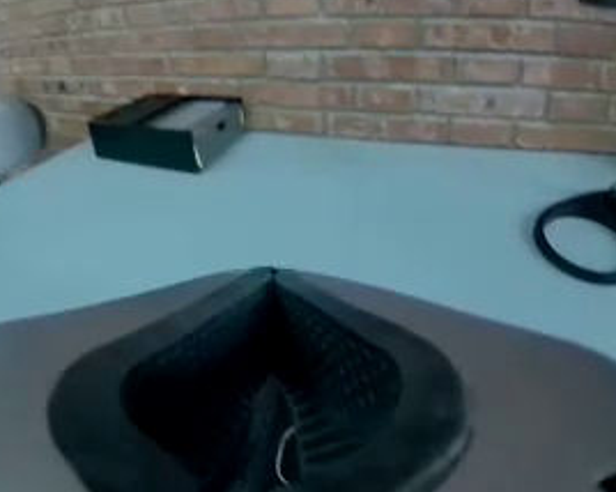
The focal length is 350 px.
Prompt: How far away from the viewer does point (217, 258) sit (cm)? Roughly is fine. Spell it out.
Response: Forty-two centimetres.

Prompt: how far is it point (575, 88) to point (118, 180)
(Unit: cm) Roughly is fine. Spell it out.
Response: Eighty-three centimetres.

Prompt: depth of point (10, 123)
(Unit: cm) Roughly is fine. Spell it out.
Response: Ten centimetres.

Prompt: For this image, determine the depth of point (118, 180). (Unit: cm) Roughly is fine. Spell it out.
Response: Fifty-six centimetres.

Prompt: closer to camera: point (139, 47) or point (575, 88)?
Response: Point (575, 88).

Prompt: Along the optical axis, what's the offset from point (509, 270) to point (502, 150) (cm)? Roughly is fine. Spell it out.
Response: Twenty-one centimetres.

